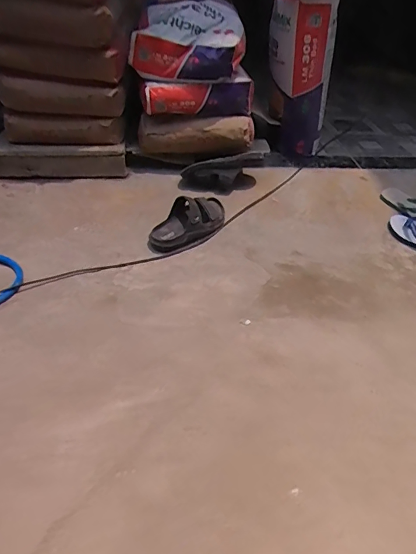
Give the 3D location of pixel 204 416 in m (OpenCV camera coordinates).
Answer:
(-0.006, 0.265, 0.828)

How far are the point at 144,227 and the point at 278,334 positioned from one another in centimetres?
59.8

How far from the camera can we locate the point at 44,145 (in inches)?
64.33

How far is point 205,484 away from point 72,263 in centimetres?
77.0

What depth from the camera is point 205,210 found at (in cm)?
138.3

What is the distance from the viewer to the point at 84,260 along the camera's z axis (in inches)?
50.67

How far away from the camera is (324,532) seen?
666 mm

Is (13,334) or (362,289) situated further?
(362,289)

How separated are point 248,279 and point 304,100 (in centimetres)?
85.0

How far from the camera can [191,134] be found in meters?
1.53

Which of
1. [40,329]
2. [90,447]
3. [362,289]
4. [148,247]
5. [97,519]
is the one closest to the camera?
[97,519]

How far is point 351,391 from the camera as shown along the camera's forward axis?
0.90 metres

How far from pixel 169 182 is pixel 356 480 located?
3.649 feet

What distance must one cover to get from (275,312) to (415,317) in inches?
14.07

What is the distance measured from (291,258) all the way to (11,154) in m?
1.08

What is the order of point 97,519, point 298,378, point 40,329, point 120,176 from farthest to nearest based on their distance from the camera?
point 120,176 → point 40,329 → point 298,378 → point 97,519

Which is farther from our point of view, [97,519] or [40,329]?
[40,329]

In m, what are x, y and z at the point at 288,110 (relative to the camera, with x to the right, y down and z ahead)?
(0.313, -0.647, 1.689)

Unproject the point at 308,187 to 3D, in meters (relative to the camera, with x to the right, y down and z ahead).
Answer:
(0.363, -0.323, 1.571)

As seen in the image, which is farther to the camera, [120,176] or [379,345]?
[120,176]

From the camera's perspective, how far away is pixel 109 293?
3.736 ft

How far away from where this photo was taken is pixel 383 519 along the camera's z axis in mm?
689

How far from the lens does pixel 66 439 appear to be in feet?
2.57
